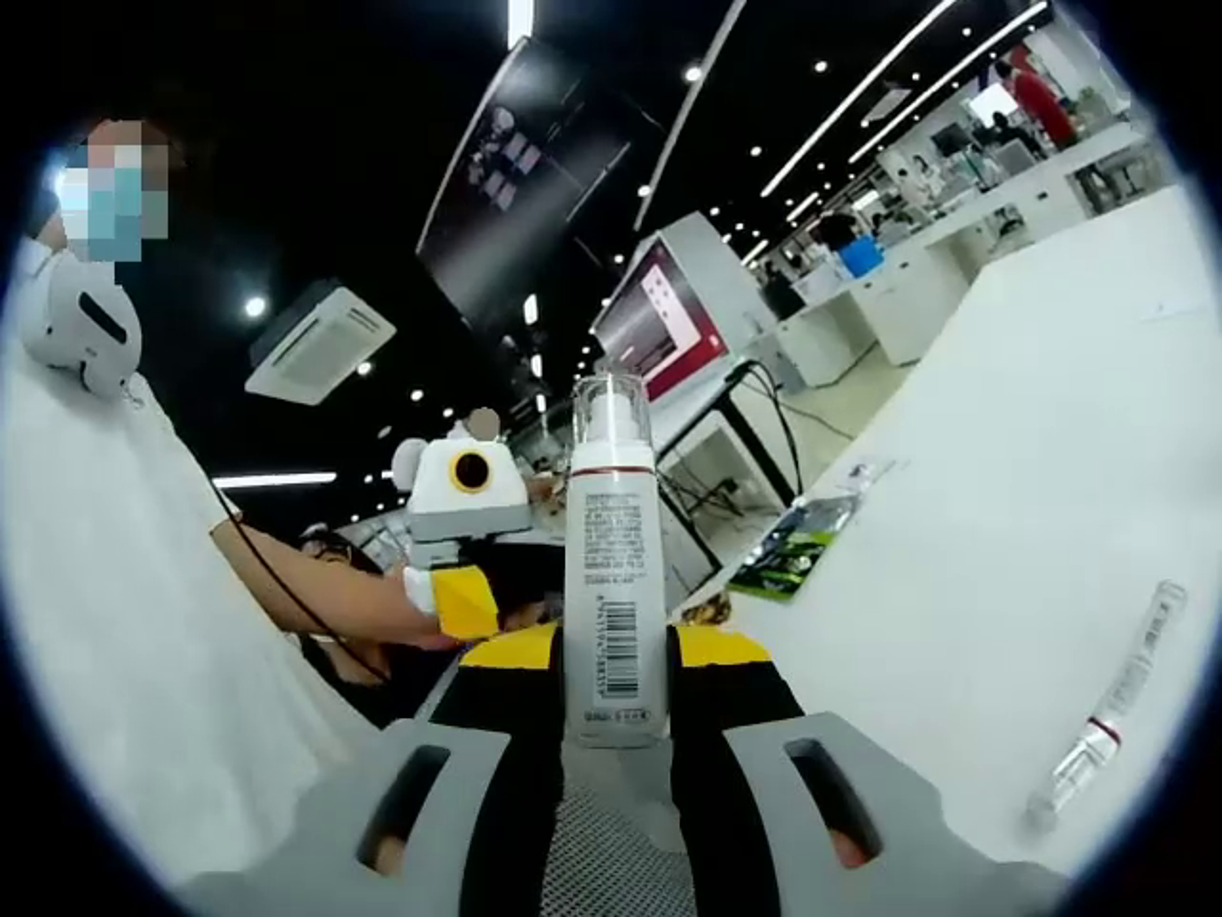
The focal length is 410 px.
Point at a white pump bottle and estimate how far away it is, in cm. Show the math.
Location: (611, 574)
Edge pixels: (566, 558), (663, 558)
Size in pixels = 663 − 566 = 97 px
True size ≈ 2.8 cm
Depth = focal length × true size / size in pixels = 410 × 2.8 / 97 = 11.8 cm
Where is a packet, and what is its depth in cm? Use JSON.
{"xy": [800, 553], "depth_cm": 38.6}
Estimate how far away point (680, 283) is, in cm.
59.0
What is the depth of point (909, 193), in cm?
349.9
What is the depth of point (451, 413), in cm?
506.1
